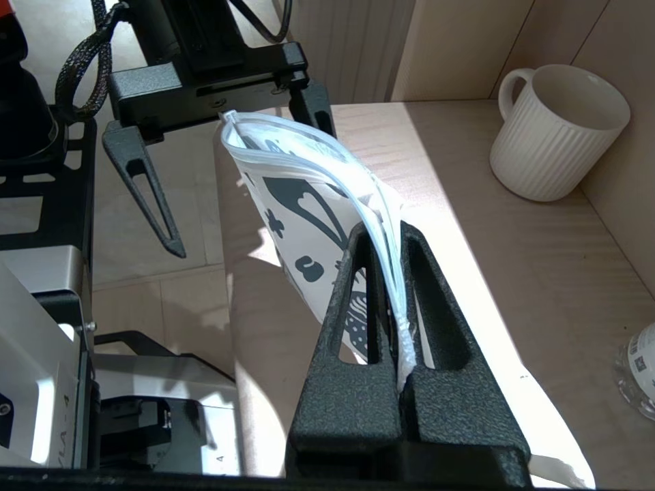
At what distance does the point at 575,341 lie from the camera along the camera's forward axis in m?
0.341

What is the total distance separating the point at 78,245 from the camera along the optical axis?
1.497ft

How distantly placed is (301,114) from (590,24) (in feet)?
1.055

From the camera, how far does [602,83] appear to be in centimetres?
38.2

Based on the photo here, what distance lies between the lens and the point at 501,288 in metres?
0.363

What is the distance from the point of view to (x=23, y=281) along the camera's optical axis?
419 millimetres

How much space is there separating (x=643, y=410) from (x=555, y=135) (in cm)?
22.1

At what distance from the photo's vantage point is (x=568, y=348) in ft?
1.104

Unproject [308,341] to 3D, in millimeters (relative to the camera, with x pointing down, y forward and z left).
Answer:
(69, 321, 14)

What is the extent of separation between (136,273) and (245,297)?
0.973 metres

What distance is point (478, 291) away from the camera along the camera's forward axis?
0.358 m

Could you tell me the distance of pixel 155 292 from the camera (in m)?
1.171

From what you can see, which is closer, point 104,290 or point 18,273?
point 18,273

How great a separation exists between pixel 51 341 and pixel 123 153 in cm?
21.2

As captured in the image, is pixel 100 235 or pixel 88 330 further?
pixel 100 235

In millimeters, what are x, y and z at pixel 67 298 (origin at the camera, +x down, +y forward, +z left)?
(50, 423, 244)

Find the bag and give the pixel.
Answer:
(290, 198)

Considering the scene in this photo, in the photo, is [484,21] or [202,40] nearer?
[202,40]
